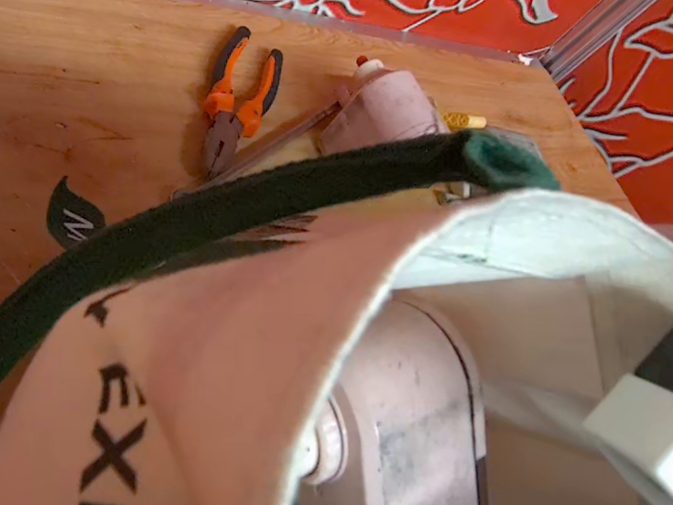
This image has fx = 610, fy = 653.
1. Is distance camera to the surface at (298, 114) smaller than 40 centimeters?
no
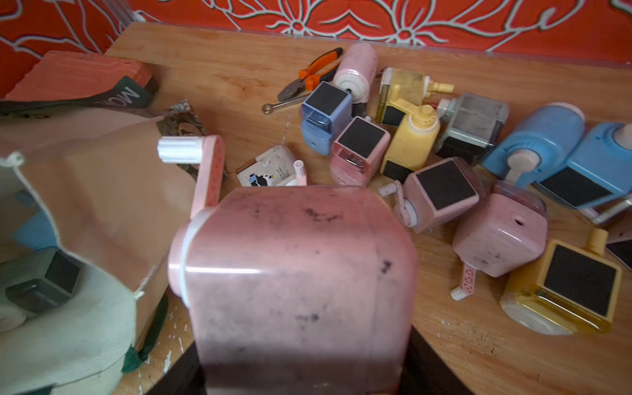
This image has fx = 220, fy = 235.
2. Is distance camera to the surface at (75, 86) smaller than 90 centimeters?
yes
